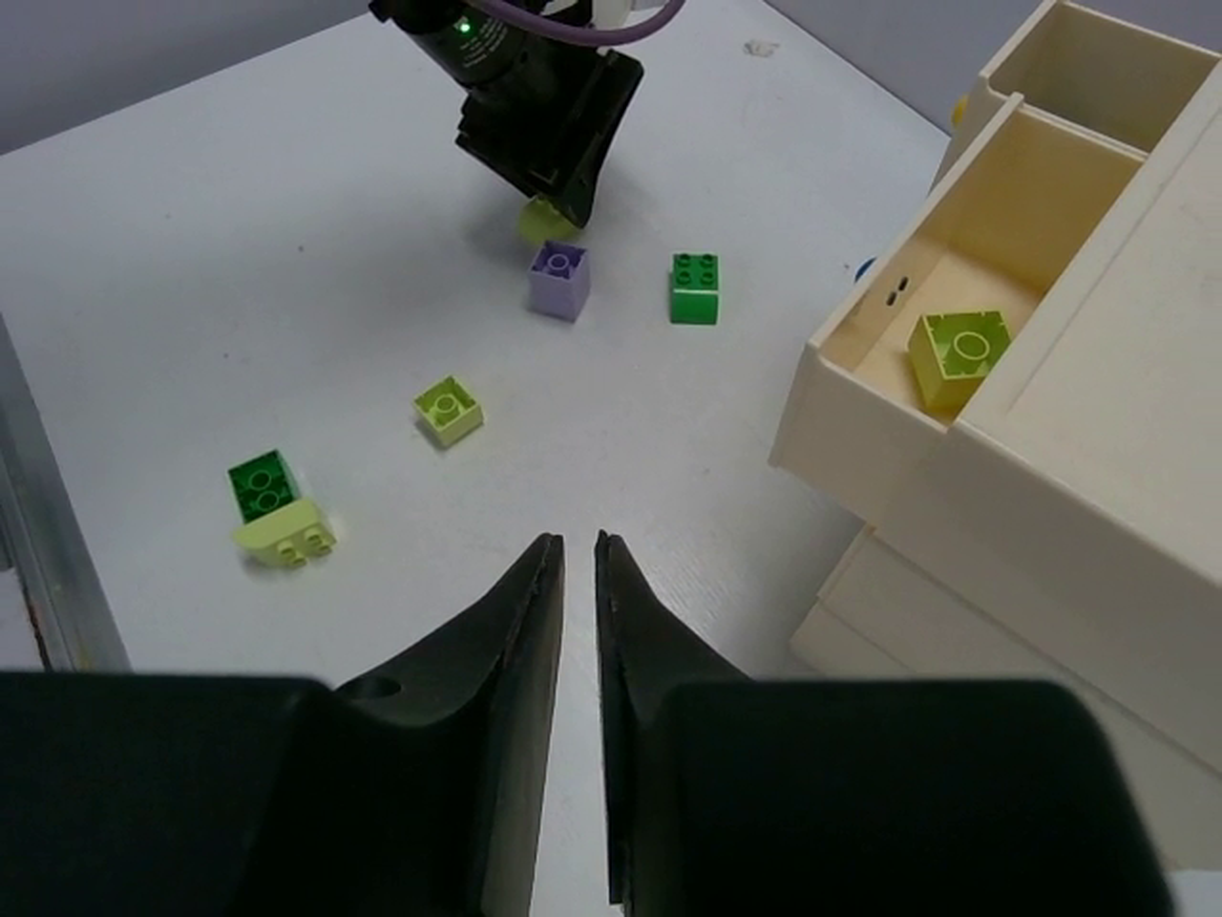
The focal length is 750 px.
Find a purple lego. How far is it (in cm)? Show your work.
Pixel: (562, 266)
Opposite edges: (551, 313), (568, 245)
Apparent size = sqrt((568 - 551)^2 + (313 - 245)^2) = 70 px
Actual size: about 4.8 cm
Depth = focal length * actual size / apparent size = 750 * 4.8 / 70 = 51.4 cm
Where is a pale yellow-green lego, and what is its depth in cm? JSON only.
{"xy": [541, 224], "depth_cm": 55.5}
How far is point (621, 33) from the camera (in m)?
0.43
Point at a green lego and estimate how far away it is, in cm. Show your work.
Pixel: (694, 272)
Opposite edges: (695, 255), (695, 323)
Apparent size = 323 - 255 = 68 px
Actual size: about 4.9 cm
Depth = focal length * actual size / apparent size = 750 * 4.9 / 68 = 54.0 cm
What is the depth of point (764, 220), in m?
0.57
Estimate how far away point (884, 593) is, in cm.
29.5
